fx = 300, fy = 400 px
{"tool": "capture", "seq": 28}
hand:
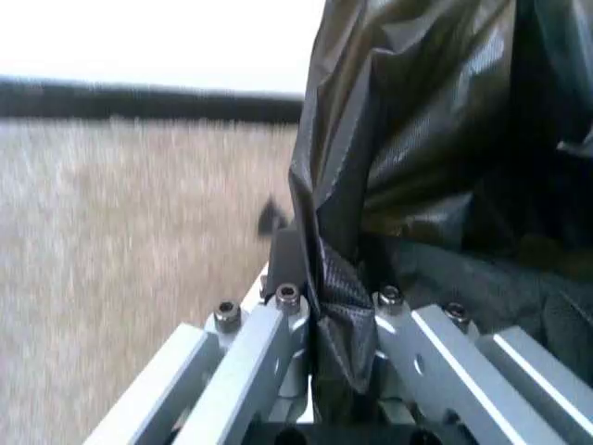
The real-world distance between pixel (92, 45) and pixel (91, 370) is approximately 28.6cm.
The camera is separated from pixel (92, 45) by 36.0cm.
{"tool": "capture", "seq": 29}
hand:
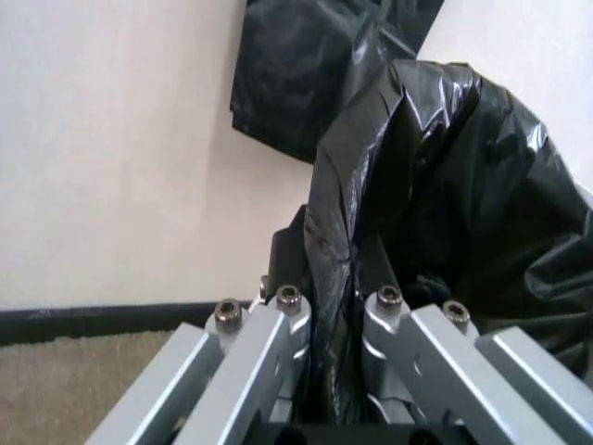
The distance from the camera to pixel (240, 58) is 31.2cm.
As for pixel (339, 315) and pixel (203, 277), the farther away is pixel (203, 277).
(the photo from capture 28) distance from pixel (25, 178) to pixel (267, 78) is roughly 33.0cm
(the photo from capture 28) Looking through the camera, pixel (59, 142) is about 40.3cm away.
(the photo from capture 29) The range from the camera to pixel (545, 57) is 58.6cm.
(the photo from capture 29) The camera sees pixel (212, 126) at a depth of 40.4cm.
